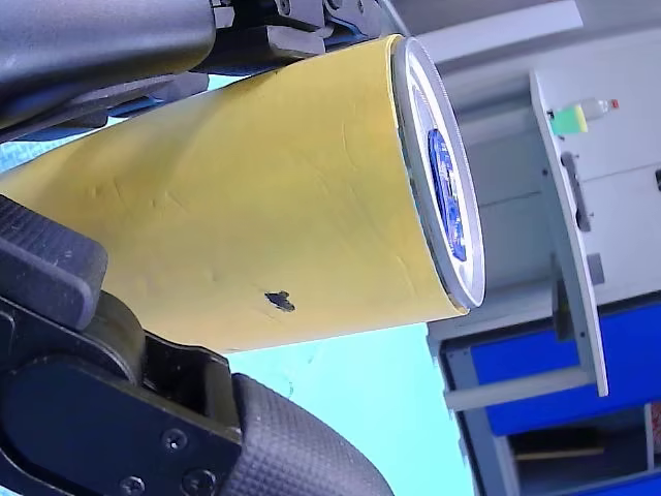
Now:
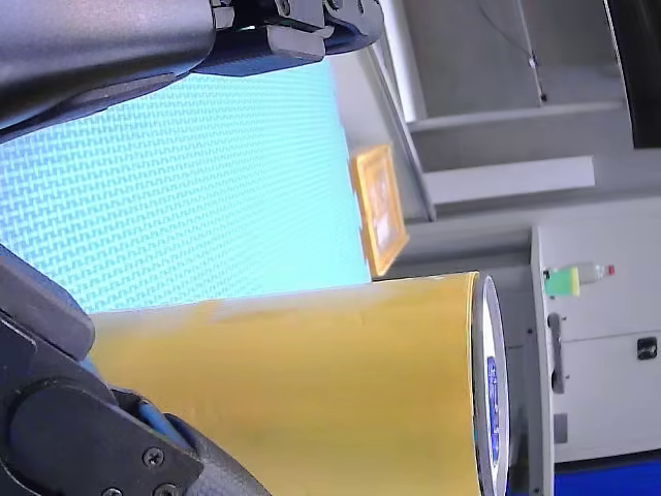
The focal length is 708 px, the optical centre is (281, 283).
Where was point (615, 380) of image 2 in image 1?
[640, 214]
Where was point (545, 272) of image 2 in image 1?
[549, 112]
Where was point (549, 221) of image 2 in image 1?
[546, 64]
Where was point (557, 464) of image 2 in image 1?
[599, 306]
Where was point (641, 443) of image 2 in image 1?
out of view
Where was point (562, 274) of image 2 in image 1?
[566, 112]
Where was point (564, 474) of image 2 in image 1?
[608, 316]
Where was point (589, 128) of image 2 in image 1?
out of view
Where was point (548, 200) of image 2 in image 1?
[540, 45]
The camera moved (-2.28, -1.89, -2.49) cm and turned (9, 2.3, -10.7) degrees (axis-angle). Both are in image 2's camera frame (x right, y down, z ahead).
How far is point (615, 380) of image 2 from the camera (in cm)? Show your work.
Same point in image 1: (640, 214)
Lens distortion: too large to triangulate
Depth ≈ 227.4 cm
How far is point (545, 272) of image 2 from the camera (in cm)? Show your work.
Same point in image 1: (549, 112)
Lens distortion: too large to triangulate
Depth ≈ 171.9 cm
